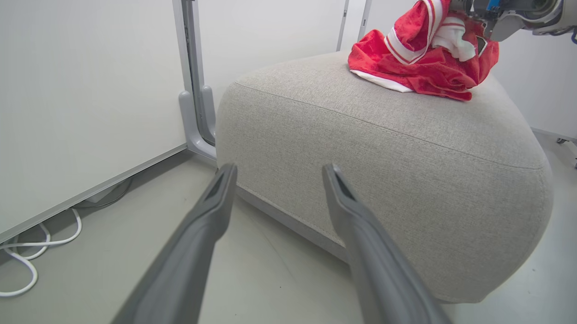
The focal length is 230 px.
Is the seat at (384, 156) less than 7 inches from the camera? (yes/no)
=> no
Based on this photo, what's the distance between the surface at (170, 55) and the seat at (384, 156), in inches? A rough figure will do.
=> 23 inches
Find the distance between the surface at (111, 252) and the camera. In inches, please. A rough figure will do.
=> 19 inches
Guess how far the surface at (478, 6) is from the lens. In inches, please. A rough figure will do.
=> 10 inches
Tell me the distance from the camera to the surface at (521, 258). In inches, please. A rough figure will do.
=> 10 inches
Can you tell me which is farther away, the surface at (170, 55) or the surface at (245, 55)?
=> the surface at (245, 55)
How much distance separates the camera from the surface at (139, 79), in inches? A rough figure will do.
=> 20 inches
